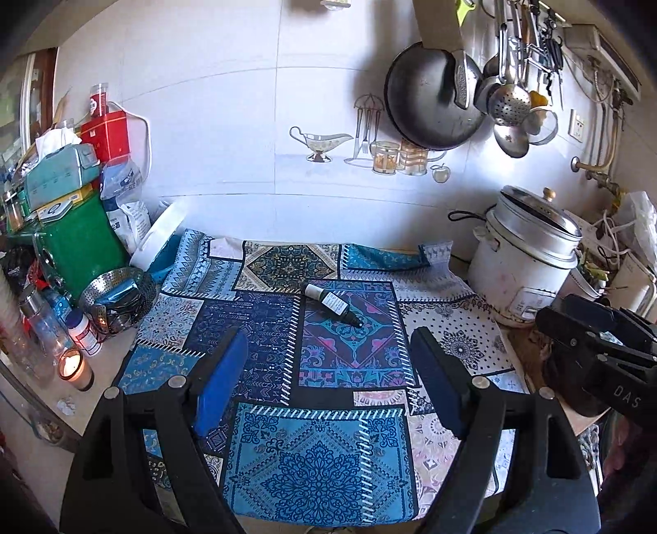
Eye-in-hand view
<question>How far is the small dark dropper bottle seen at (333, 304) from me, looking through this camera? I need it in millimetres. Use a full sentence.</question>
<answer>From where the picture was taken, the small dark dropper bottle seen at (333, 304) is about 462 mm away.</answer>
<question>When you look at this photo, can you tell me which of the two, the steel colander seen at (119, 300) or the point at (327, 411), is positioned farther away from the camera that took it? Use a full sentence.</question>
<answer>Comparing the steel colander seen at (119, 300) with the point at (327, 411), the object at greater depth is the steel colander seen at (119, 300).</answer>
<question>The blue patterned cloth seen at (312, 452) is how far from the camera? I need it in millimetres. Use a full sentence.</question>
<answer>From the lens, the blue patterned cloth seen at (312, 452) is about 275 mm away.</answer>
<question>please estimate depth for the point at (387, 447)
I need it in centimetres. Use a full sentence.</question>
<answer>The z-distance from the camera to the point at (387, 447) is 28.2 cm.</answer>
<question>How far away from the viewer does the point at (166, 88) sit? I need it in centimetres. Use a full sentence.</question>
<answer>The point at (166, 88) sits 38.7 cm from the camera.</answer>
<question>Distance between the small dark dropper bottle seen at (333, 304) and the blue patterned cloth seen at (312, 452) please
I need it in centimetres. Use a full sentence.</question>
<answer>The distance from the small dark dropper bottle seen at (333, 304) to the blue patterned cloth seen at (312, 452) is 26.3 cm.</answer>
